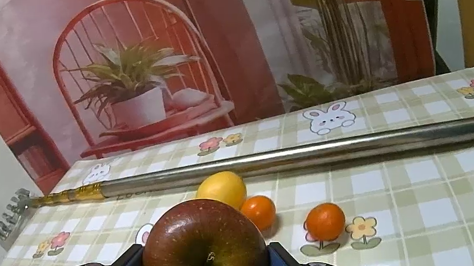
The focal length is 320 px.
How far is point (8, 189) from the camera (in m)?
1.297
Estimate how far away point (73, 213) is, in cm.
54.0
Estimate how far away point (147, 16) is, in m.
0.629
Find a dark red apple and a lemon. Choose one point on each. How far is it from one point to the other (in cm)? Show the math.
Dark red apple: at (204, 259), depth ≈ 12.5 cm
Lemon: at (226, 187), depth ≈ 34.3 cm
Difference in the image plane ≈ 3.0 cm
Depth difference = 34.3 - 12.5 = 21.8 cm
Total distance = √(difference in the image plane² + depth difference²) = √(3.0² + 21.8²) = 22.0 cm
